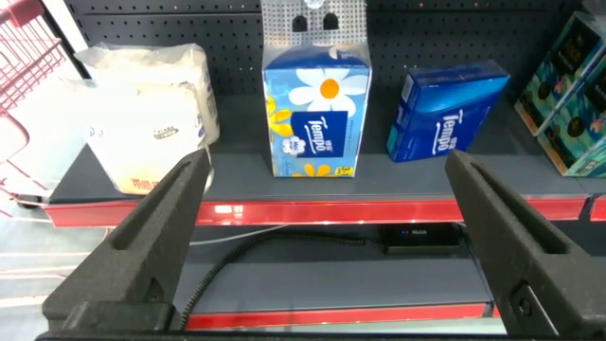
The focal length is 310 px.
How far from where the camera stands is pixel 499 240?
0.296 ft

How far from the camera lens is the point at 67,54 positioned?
1.886 ft

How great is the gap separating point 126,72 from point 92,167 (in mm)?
192

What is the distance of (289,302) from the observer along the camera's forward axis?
2.517 ft

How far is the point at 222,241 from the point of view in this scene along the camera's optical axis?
2.851 ft

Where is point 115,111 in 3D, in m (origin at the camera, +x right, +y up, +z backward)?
(-0.236, 0.077, -0.392)

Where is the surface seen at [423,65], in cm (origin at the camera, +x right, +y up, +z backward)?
(25.0, 21.9, -63.8)

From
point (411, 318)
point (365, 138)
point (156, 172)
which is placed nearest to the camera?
point (156, 172)

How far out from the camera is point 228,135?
0.587 m

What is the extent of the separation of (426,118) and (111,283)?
19.01 inches

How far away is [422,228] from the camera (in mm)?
873

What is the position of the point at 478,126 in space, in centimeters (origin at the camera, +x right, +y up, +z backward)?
(29.9, 7.8, -52.4)

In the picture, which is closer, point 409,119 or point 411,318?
point 409,119

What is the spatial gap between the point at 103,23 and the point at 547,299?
2.340 feet

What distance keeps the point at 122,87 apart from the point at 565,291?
1.630ft

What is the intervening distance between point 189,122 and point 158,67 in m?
0.121

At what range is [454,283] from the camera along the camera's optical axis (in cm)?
80.0

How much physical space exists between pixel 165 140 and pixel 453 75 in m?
0.419

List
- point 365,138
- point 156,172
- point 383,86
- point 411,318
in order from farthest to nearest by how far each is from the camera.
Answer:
point 411,318, point 383,86, point 365,138, point 156,172

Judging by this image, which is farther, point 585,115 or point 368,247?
point 368,247

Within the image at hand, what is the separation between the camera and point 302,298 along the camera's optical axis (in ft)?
2.535

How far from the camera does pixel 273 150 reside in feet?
1.549

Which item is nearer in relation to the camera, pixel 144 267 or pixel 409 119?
pixel 144 267
